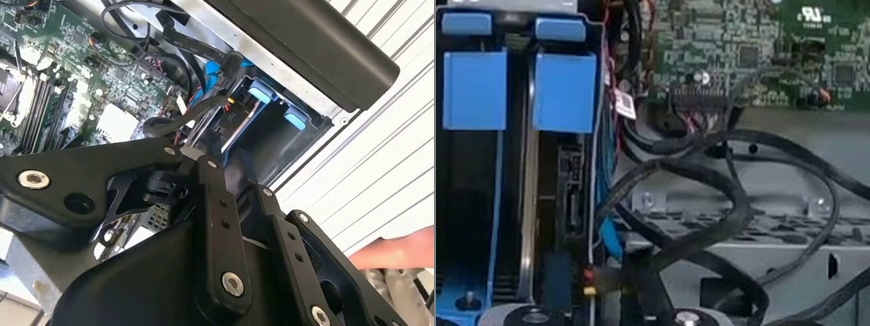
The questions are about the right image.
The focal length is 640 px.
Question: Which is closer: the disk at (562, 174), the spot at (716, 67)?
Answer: the disk at (562, 174)

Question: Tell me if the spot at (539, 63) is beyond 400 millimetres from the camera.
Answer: no

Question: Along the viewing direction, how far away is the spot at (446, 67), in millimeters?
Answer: around 200 millimetres

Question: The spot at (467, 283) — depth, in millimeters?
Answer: around 265 millimetres

